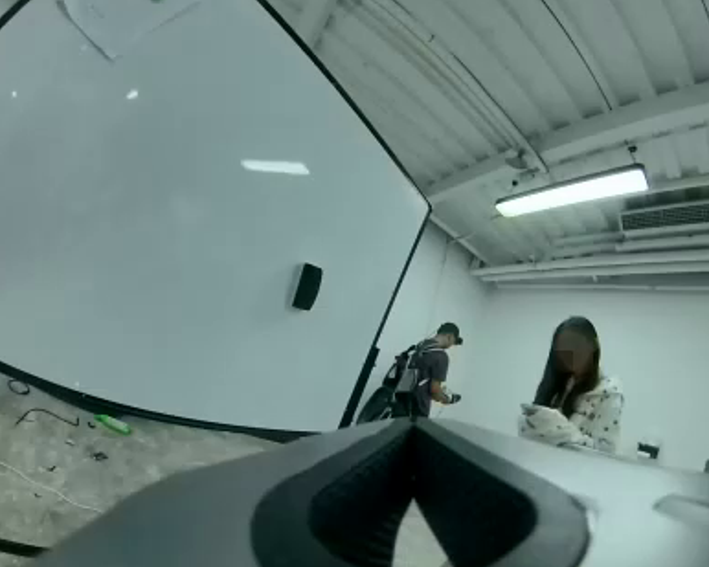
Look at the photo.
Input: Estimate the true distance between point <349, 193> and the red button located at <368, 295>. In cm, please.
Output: The camera can't see the red button from here.
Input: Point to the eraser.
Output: <305, 287>
